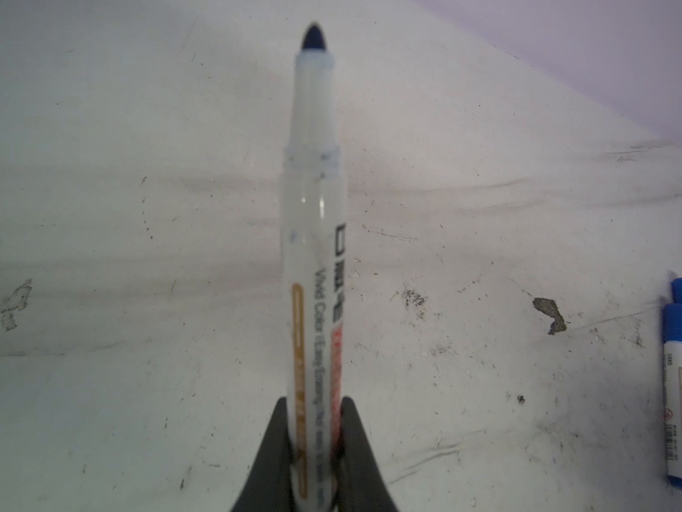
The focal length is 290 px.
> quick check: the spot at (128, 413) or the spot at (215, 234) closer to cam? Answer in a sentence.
The spot at (128, 413) sits closer.
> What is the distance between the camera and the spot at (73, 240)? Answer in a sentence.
That's 0.161 m.
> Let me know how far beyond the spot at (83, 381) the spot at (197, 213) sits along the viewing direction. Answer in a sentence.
Depth difference is 0.044 m.
